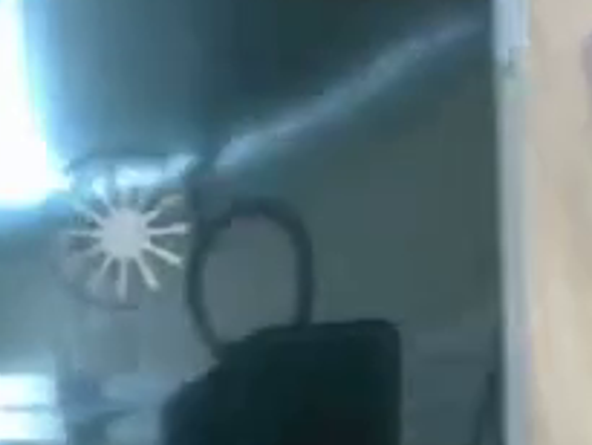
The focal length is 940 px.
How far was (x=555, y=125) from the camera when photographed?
1.098 ft

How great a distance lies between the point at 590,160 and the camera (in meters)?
0.337

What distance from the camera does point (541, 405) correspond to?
10.48 inches

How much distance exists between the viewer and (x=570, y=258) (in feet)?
1.001

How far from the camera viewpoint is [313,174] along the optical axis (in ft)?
0.447

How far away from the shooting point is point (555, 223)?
1.015 feet
